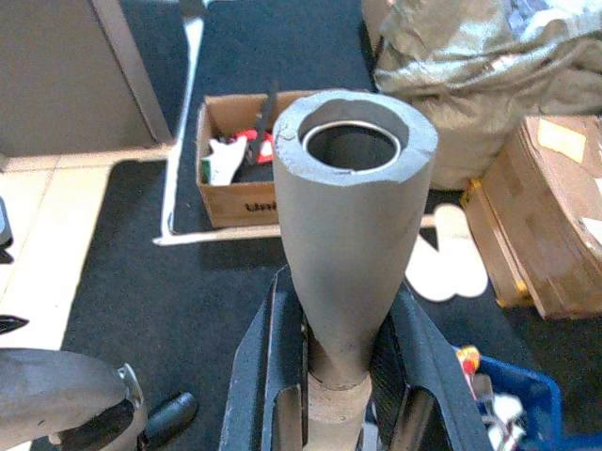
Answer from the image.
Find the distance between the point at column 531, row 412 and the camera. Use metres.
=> About 0.722 m from the camera.
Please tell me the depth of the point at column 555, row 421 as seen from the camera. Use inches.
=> Somewhere near 26.3 in.
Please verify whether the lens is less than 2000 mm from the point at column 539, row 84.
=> Yes.
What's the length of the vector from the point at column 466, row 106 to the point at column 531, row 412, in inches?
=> Roughly 24.7 in.
